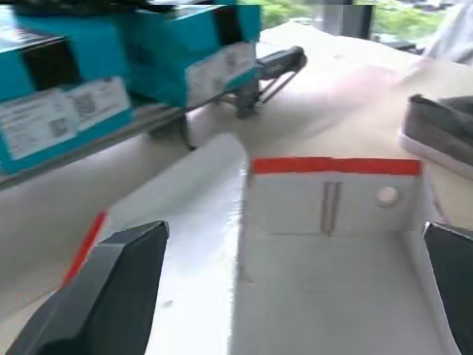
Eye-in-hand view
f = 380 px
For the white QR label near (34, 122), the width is 5 cm.
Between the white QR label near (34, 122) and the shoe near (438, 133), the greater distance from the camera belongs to the shoe.
